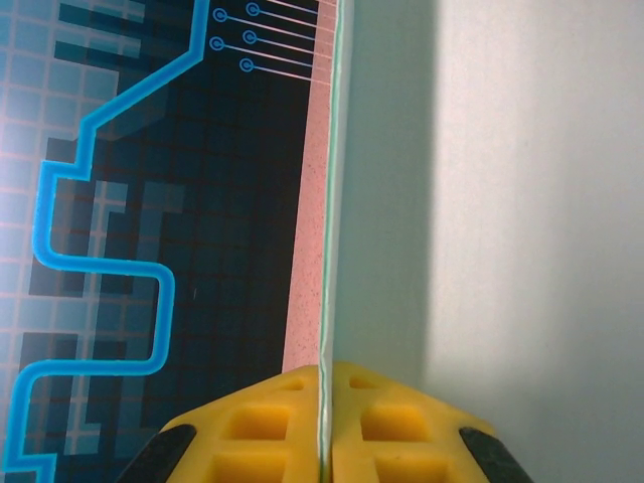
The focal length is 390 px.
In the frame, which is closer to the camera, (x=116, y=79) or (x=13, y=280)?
(x=13, y=280)

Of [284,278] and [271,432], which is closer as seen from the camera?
[271,432]

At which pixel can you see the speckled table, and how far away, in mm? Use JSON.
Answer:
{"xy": [310, 201], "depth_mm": 459}

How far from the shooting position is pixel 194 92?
477 mm

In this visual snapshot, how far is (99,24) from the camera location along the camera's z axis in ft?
1.466

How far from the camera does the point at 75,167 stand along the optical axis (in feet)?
1.441

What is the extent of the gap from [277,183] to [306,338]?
0.202 m

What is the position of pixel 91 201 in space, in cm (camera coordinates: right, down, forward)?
(-26.3, -4.5, 44.3)

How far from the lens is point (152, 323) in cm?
46.1

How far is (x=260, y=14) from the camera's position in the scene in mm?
501

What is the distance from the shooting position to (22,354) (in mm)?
423

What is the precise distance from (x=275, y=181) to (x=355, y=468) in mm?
469

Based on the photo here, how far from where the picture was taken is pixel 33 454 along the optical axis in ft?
1.393

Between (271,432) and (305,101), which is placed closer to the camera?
(271,432)

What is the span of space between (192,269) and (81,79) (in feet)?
0.818

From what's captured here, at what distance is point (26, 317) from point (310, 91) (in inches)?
16.76

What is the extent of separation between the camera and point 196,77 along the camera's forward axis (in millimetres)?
478

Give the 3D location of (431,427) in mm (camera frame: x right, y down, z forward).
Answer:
(18, 30, 64)
